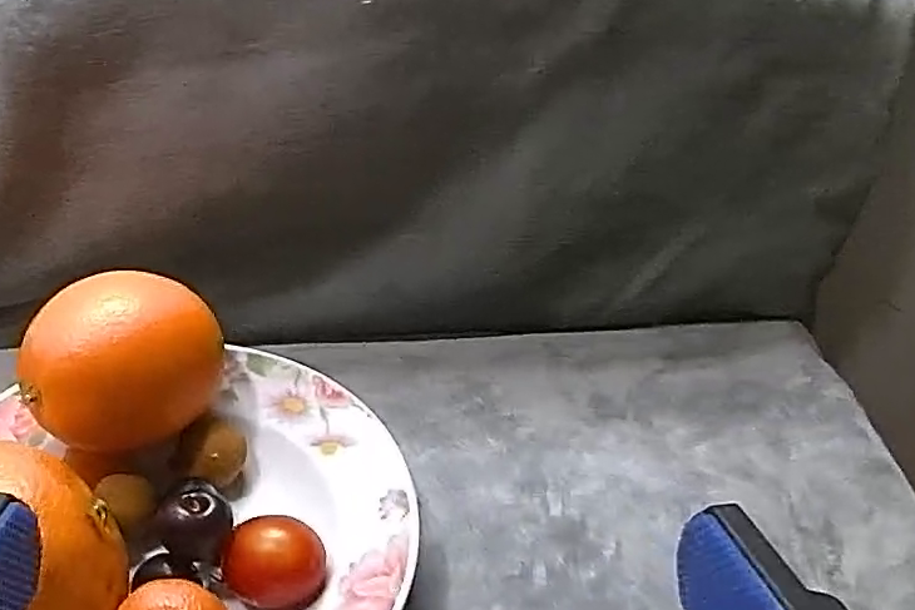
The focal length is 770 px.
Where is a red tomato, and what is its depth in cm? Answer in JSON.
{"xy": [271, 564], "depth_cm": 22.9}
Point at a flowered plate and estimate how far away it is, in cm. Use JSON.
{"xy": [360, 497], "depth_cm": 25.7}
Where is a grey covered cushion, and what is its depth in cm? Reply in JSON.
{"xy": [221, 120], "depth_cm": 30.4}
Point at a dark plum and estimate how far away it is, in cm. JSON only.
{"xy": [192, 517], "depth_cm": 22.8}
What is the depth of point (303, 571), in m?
0.230
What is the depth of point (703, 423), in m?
0.312
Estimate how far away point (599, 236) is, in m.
0.343
